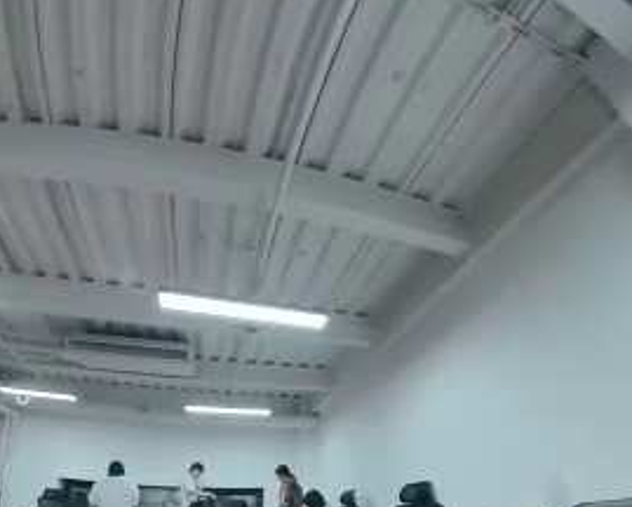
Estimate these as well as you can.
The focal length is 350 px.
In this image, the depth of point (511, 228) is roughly 2155 millimeters.
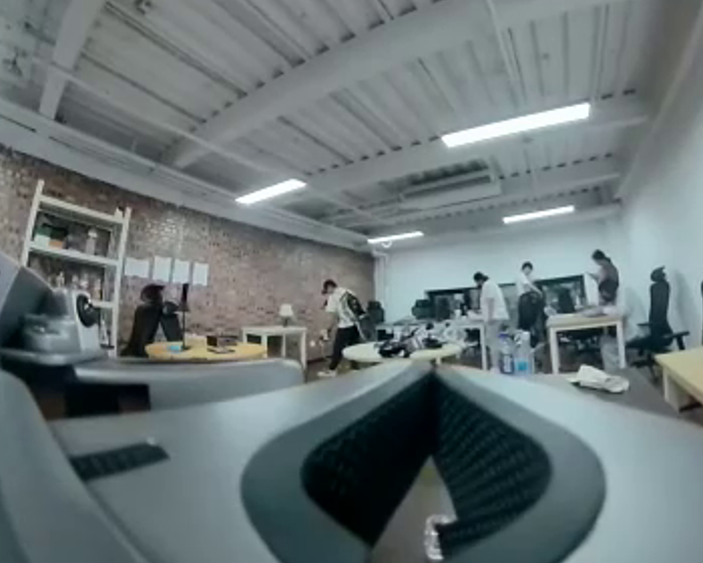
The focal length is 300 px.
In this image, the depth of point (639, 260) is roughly 3305 millimeters.
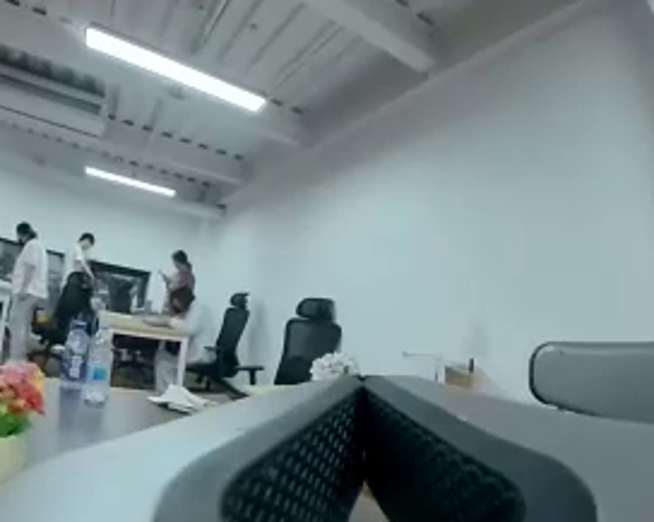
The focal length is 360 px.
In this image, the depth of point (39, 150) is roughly 4190 millimeters.
